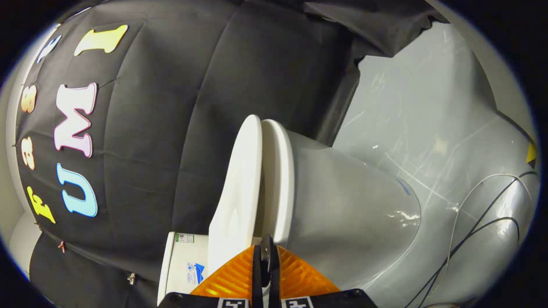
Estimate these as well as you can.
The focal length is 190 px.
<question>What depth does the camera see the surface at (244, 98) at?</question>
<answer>Approximately 68.7 centimeters</answer>
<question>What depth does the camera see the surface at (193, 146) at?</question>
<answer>Approximately 69.0 centimeters</answer>
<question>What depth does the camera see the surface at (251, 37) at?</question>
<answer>Approximately 59.9 centimeters</answer>
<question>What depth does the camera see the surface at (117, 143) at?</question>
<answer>Approximately 58.3 centimeters</answer>
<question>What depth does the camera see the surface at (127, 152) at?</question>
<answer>Approximately 61.1 centimeters</answer>
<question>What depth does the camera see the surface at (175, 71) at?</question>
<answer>Approximately 56.8 centimeters</answer>
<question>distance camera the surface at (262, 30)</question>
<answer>Approximately 59.6 centimeters</answer>
